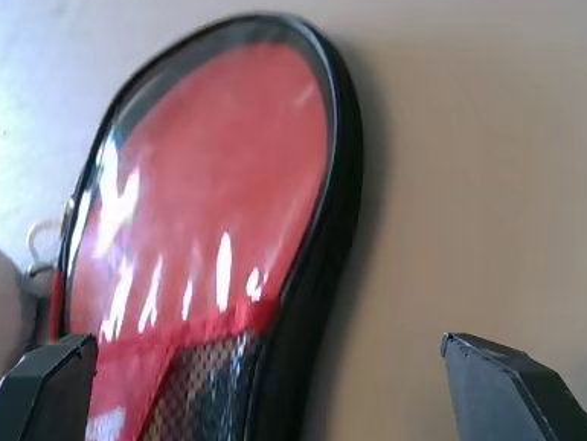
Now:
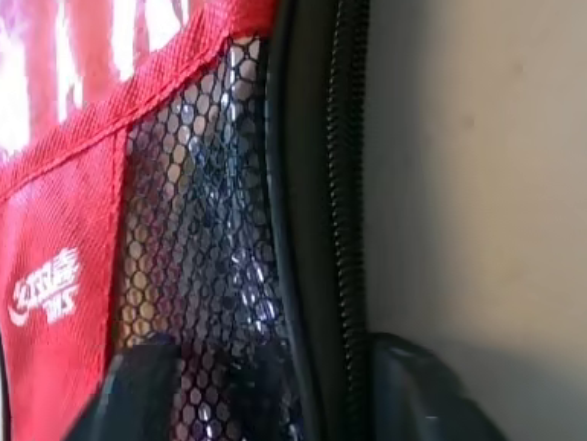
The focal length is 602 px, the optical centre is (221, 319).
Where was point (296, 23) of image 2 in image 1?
moved
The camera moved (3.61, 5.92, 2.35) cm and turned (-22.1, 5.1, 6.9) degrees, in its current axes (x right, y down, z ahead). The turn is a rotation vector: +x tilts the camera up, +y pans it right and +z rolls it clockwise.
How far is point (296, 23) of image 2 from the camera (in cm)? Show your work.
Match in image 1: it moved, so can't triangulate
Depth by eye ≈ 11.1 cm
